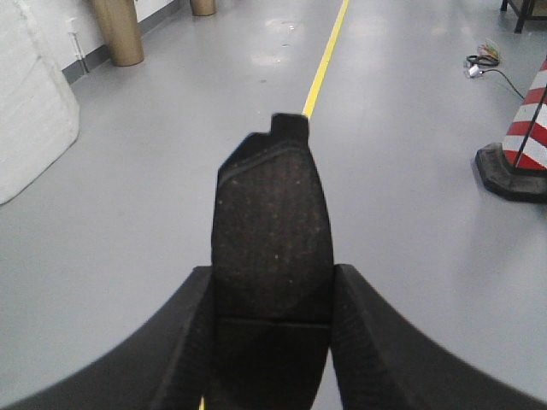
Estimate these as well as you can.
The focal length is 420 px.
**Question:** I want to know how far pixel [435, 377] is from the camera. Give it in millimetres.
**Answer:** Close to 72 millimetres.

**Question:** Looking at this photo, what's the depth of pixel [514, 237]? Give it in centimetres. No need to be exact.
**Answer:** The camera is 154 centimetres from pixel [514, 237].

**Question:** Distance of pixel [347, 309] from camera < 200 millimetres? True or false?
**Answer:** true

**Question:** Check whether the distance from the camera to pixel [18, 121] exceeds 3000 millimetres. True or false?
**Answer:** false

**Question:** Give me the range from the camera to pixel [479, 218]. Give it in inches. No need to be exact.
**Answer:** Its depth is about 64 inches.

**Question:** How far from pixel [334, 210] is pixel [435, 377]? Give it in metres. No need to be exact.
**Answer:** Just about 1.64 metres.

